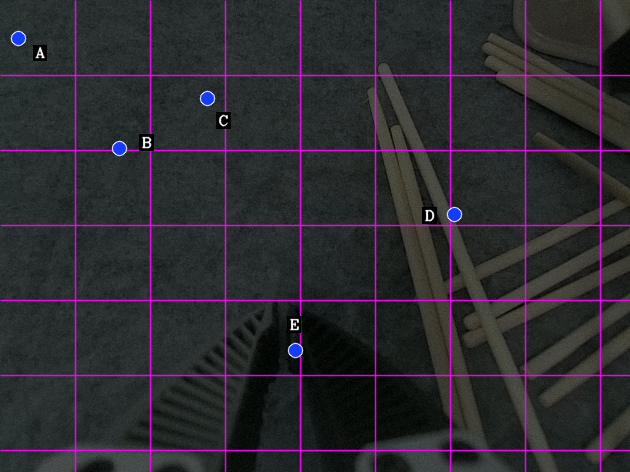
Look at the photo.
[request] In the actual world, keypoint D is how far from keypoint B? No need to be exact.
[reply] 14 centimetres
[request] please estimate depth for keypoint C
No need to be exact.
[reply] 20 centimetres
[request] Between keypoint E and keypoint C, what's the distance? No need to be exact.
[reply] 12 centimetres
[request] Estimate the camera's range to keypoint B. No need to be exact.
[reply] 18 centimetres
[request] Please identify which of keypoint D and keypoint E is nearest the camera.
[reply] Keypoint E
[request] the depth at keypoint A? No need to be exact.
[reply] 20 centimetres
